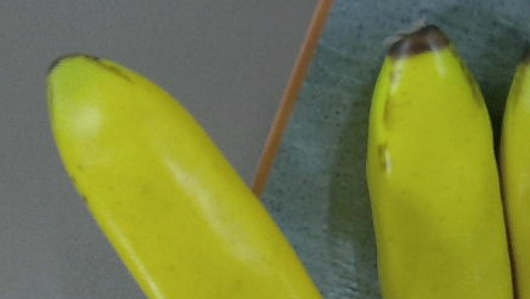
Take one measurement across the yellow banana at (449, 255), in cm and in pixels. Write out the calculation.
Physical size ≈ 3.5 cm
Edges: (379, 265), (506, 248)
Size in pixels = √((506 - 379)² + (265 - 248)²) = 128 px
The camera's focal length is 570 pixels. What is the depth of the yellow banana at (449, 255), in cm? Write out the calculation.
Distance from the camera = focal length · physical size / size in pixels = 570 · 3.5 / 128 = 15.6 cm
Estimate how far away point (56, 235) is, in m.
0.278
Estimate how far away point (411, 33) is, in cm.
15.4
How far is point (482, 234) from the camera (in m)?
0.150
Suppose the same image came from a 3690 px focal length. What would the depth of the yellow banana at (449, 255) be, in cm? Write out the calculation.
Distance from the camera = focal length · physical size / size in pixels = 3690 · 3.5 / 128 = 100.9 cm
